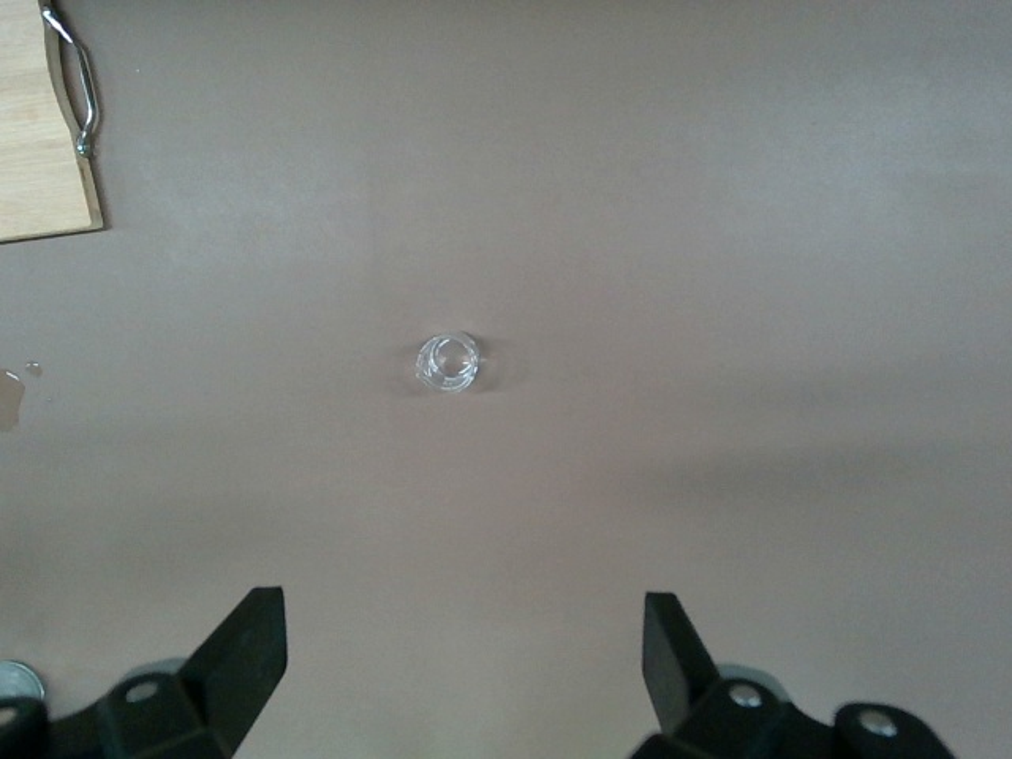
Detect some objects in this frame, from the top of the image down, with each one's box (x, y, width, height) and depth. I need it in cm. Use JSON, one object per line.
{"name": "wooden tray", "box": [0, 0, 103, 242], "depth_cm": 52.0}
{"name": "small clear glass cup", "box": [416, 332, 65, 60], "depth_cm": 55.7}

